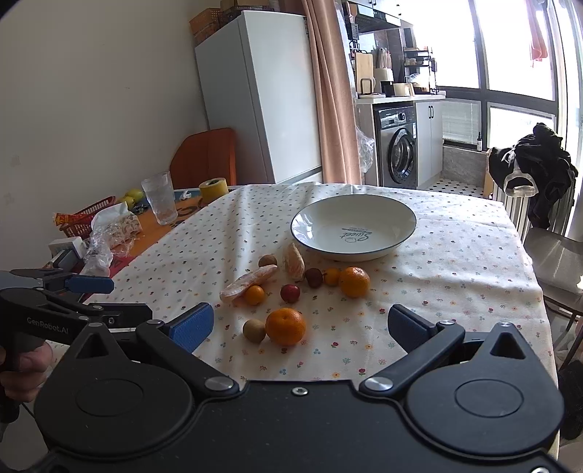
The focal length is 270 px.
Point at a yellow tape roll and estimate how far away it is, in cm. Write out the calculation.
Pixel: (213, 189)
Edges: (200, 193), (227, 187)
Size in pixels = sqrt((227 - 200)^2 + (193 - 187)^2) = 28 px
Actual size: about 7.7 cm
Distance from the camera = focal length * actual size / size in pixels = 270 * 7.7 / 28 = 74.2 cm
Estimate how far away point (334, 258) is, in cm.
38.2
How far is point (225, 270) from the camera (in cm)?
42.8
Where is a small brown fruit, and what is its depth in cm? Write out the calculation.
Pixel: (254, 329)
Edges: (244, 324), (265, 336)
Size in pixels = sqrt((265 - 244)^2 + (336 - 324)^2) = 24 px
Actual size: about 2.7 cm
Distance from the camera = focal length * actual size / size in pixels = 270 * 2.7 / 24 = 30.4 cm
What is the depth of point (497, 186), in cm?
102.7
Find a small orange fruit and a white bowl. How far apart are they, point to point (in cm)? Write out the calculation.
Small orange fruit: at (284, 324), depth: about 27.2 cm
White bowl: at (355, 227), depth: about 47.5 cm
Difference across the image: about 15.8 cm
Depth difference = 47.5 - 27.2 = 20.3 cm
Straight-line distance = sqrt(difference across the image^2 + depth difference^2) = sqrt(15.8^2 + 20.3^2) = 25.7 cm
